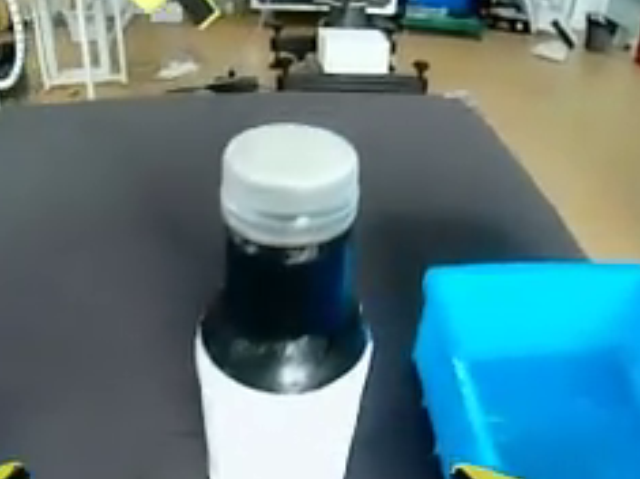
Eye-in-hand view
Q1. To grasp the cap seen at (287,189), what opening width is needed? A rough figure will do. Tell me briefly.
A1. 4 centimetres

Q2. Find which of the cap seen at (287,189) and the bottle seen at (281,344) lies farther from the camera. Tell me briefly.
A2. The farther one is the bottle.

